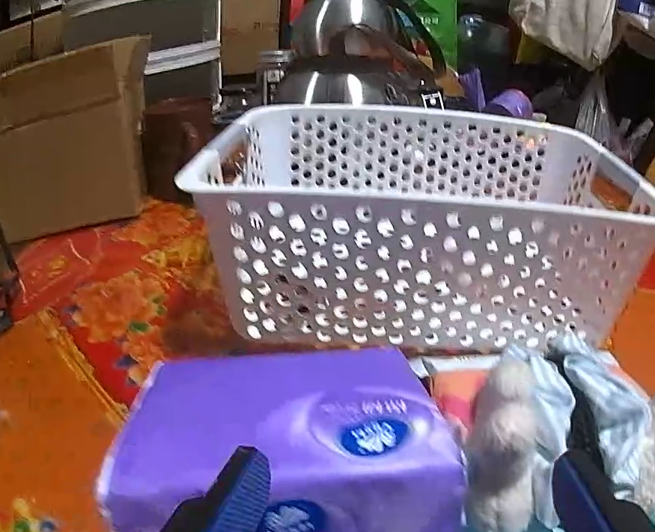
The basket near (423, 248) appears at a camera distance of 239 mm.
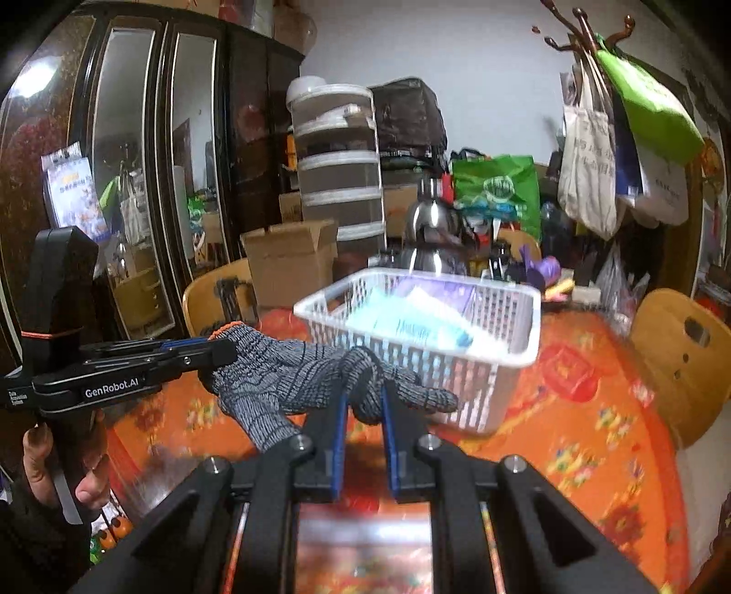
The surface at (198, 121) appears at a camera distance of 802 mm.
